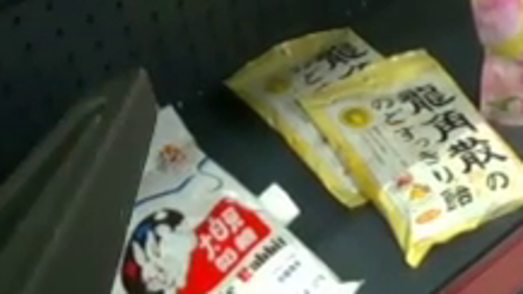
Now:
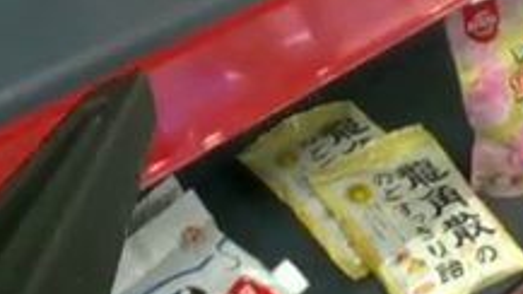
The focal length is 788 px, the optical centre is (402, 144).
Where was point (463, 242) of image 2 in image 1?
[472, 168]
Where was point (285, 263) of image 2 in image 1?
[273, 188]
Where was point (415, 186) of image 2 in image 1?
[419, 111]
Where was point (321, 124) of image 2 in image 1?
[316, 50]
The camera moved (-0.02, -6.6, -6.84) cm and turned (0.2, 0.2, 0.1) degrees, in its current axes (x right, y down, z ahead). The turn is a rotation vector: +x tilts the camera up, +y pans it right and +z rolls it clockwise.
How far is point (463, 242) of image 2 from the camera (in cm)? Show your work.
Match in image 1: (472, 168)
Lens distortion: small
With the camera's turn undone = (472, 168) rotated by (-0.2, -0.2, -0.1) degrees = (469, 171)
Shift in y = 171 − 242 = -71 px
Pixels from centre = 171 − 144 = 27 px
Depth = (focal length × move down − pixels from centre × move ahead) ÷ shift = (788 × (-6.6) − 27 × (-6.84)) ÷ (-71) = (-5200.8 − (-184.68)) ÷ (-71) = -5016.12 ÷ (-71) = 70.6 cm
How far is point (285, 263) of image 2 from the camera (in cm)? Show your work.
Match in image 1: (273, 188)
Lens distortion: small
With the camera's turn undone = (273, 188) rotated by (-0.2, -0.2, -0.1) degrees = (270, 191)
Shift in y = 191 − 263 = -72 px
Pixels from centre = 191 − 144 = 47 px
Depth = (focal length × move down − pixels from centre × move ahead) ÷ shift = (788 × (-6.6) − 47 × (-6.84)) ÷ (-72) = (-5200.8 − (-321.48)) ÷ (-72) = -4879.32 ÷ (-72) = 67.8 cm
